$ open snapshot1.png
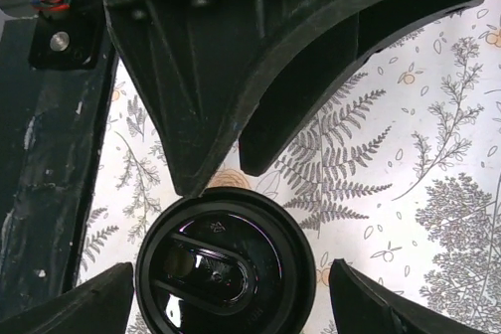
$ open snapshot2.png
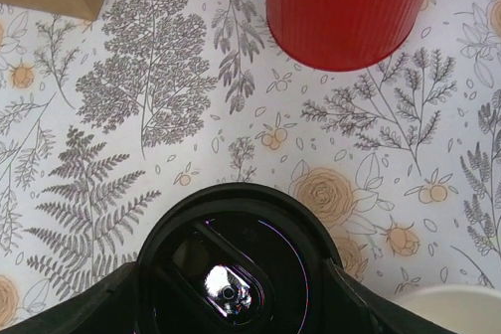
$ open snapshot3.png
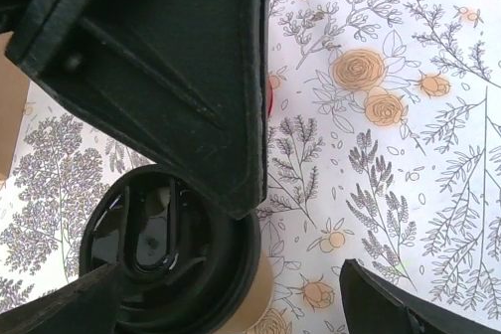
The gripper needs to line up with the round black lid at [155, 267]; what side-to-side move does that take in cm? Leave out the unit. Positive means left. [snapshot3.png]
3.0

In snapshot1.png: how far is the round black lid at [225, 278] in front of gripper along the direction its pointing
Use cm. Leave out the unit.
1.3

